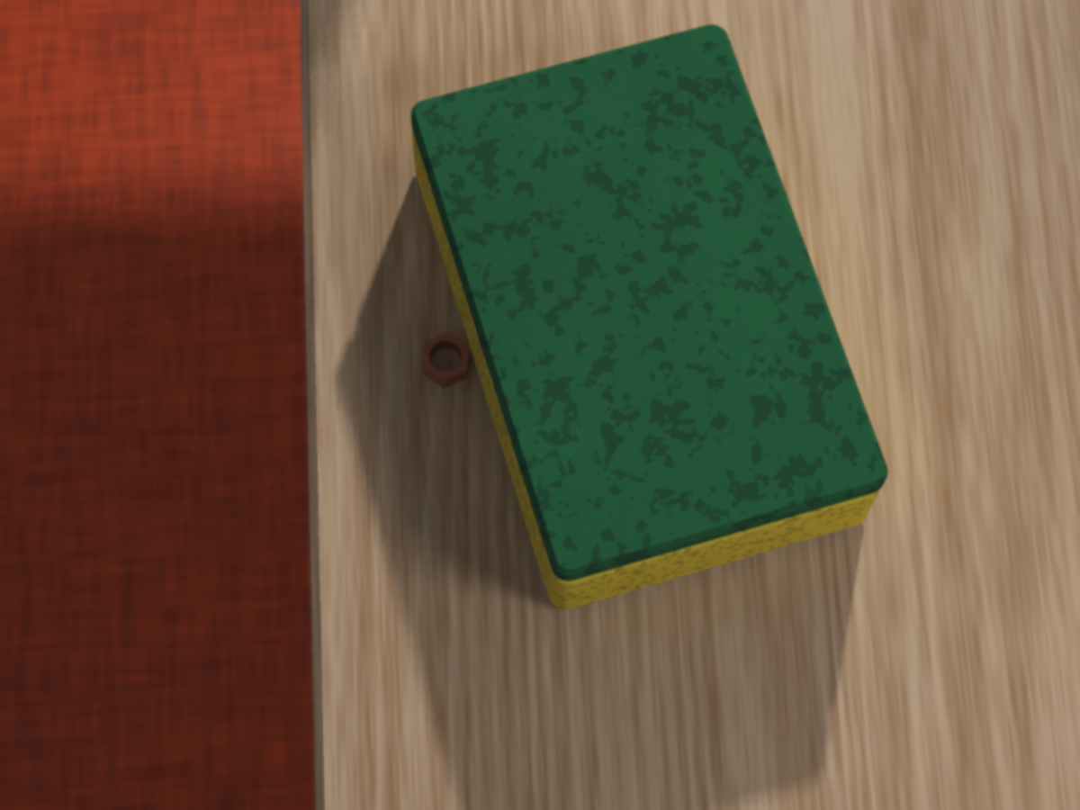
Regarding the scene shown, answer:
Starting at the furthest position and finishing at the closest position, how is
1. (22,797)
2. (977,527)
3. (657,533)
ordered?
(22,797) → (977,527) → (657,533)

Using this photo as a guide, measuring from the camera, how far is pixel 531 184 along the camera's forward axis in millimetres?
476

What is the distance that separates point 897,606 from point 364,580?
10.9 cm

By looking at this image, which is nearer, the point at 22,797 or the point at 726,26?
the point at 726,26

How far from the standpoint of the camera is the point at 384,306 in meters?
0.498

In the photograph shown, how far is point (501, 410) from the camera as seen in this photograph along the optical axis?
0.465 meters

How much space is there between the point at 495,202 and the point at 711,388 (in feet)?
0.192

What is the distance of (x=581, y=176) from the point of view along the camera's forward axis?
477mm

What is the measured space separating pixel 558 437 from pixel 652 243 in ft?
0.150

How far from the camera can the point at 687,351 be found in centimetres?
46.5

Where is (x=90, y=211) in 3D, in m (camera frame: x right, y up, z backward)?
(-0.242, 0.105, -1.259)

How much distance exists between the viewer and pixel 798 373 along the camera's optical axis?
464mm

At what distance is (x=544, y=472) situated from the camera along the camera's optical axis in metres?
0.456

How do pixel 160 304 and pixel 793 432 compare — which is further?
pixel 160 304

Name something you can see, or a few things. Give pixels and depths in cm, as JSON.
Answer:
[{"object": "sponge", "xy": [643, 316], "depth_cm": 46.7}]

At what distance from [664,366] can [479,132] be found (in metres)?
0.063

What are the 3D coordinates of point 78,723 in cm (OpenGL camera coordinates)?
(-23.0, -15.9, -116.8)

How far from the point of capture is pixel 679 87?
1.587 ft
